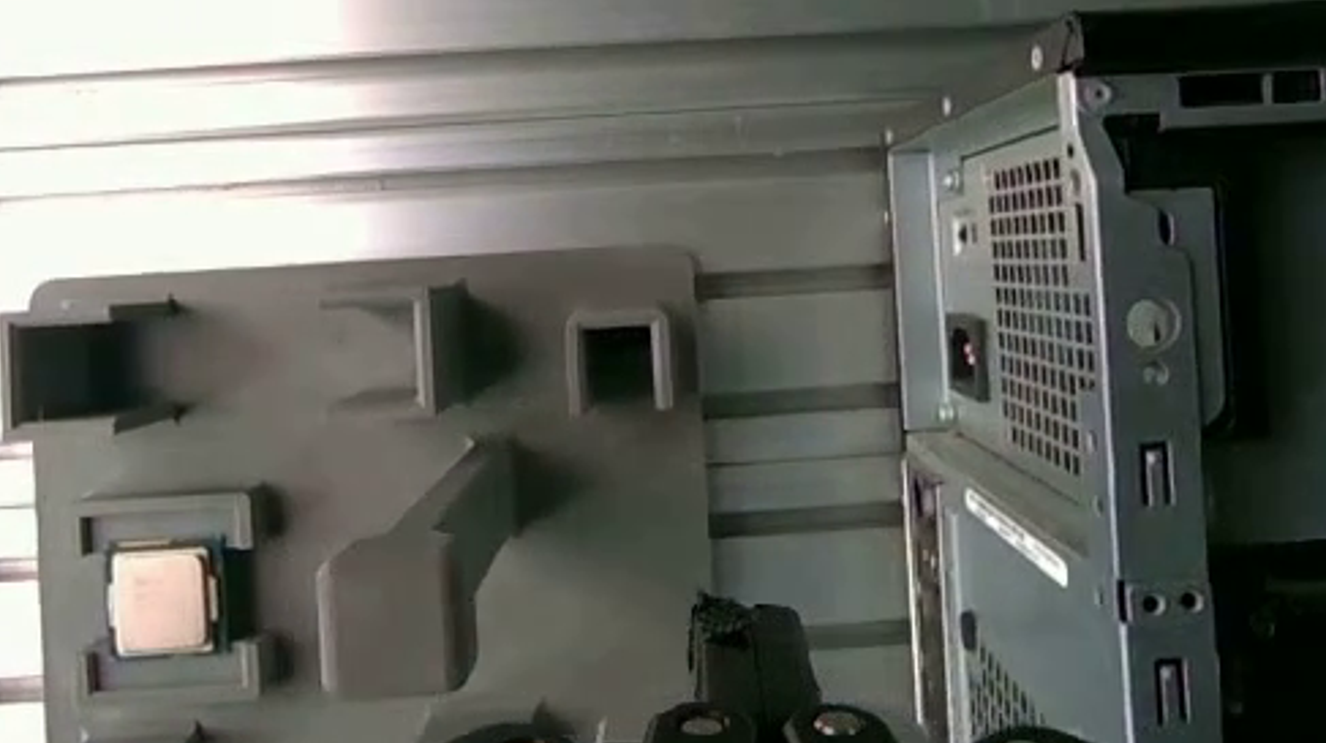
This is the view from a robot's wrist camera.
1. To grasp the cpu, what opening width is needed, in centimetres? Answer in JSON.
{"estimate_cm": 3.4}
2. distance camera the cpu
Use centimetres. Answer in JSON.
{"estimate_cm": 33.4}
